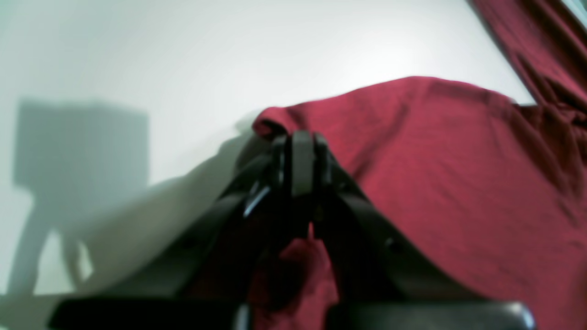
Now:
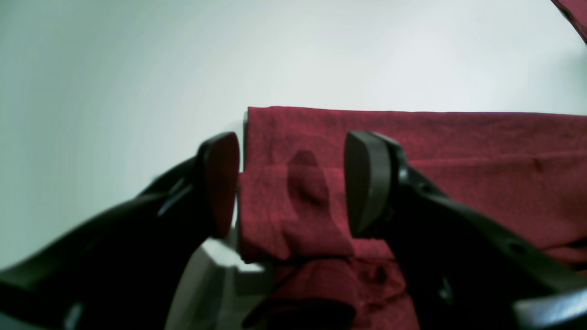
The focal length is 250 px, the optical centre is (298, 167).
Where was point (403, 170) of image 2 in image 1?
on the gripper
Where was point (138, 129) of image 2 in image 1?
out of view
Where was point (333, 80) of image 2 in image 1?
out of view
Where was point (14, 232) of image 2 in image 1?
out of view
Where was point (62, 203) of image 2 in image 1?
out of view
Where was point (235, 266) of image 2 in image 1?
out of view
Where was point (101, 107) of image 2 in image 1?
out of view
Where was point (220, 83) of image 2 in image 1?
out of view
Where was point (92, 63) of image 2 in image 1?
out of view
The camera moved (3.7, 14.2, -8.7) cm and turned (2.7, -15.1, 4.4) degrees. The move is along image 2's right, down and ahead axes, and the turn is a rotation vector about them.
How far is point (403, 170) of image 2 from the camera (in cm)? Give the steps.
In image 1: it moves with the camera, so can't triangulate
Estimated depth ≈ 7.8 cm
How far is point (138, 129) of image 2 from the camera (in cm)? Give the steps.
In image 1: out of view, so can't triangulate
Estimated depth ≈ 15.8 cm
